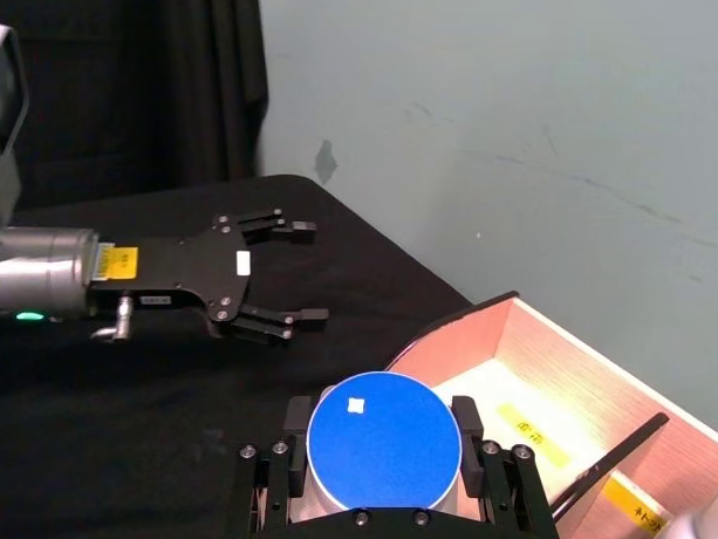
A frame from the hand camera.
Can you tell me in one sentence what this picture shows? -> A robot gripper holds a round container with a blue top beside an open wooden box with dividers, while another robot arm with an open gripper reaches in from the left over a black-covered table.
What's the range from the camera to the jar at [384, 438]? -> Judging by eye, the jar at [384, 438] is 13.8 centimeters from the camera.
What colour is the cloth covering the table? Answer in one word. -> Black
How far into the scene is point [594, 479], counting from the camera? -> The range from the camera to point [594, 479] is 20.3 centimeters.
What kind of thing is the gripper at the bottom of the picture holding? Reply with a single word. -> Container
Give an estimate of the distance between point [328, 445] and the jar at [384, 438]. -> A straight line from point [328, 445] to the jar at [384, 438] would be 1.7 centimeters long.
